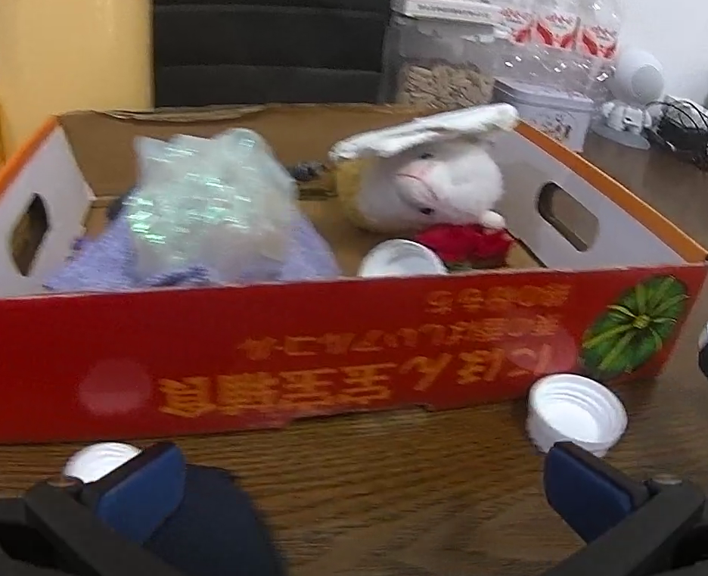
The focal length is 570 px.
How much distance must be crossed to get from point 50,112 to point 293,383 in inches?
12.69

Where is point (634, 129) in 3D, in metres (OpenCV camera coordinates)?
(0.382, -0.220, 0.686)

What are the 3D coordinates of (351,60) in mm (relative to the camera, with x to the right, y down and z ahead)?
(-3, -228, 534)

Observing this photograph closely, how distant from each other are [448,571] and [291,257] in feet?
0.47

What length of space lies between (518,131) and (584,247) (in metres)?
0.11

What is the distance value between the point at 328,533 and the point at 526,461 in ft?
0.28

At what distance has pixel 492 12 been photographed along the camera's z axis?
48.9cm

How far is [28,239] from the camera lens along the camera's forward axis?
0.25 metres

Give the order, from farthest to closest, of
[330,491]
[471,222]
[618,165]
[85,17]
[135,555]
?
[618,165], [85,17], [471,222], [330,491], [135,555]

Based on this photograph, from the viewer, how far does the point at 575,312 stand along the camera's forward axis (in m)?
0.21

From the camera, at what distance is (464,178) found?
280 millimetres

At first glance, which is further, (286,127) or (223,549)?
(286,127)

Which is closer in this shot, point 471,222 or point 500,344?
point 500,344

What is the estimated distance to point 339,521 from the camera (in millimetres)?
182

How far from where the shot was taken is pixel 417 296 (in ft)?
0.62

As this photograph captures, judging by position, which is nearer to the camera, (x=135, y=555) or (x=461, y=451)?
(x=135, y=555)

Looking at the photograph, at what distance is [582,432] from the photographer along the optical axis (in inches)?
8.05

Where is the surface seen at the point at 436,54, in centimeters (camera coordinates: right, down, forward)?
(8.2, -23.6, 53.3)

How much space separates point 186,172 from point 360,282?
6.7cm

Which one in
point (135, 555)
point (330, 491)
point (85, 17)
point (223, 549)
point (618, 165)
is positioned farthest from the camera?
point (618, 165)

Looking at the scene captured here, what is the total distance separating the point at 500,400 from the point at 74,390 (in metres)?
0.17

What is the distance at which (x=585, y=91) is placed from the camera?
64.5 centimetres

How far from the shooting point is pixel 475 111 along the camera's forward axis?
0.27m
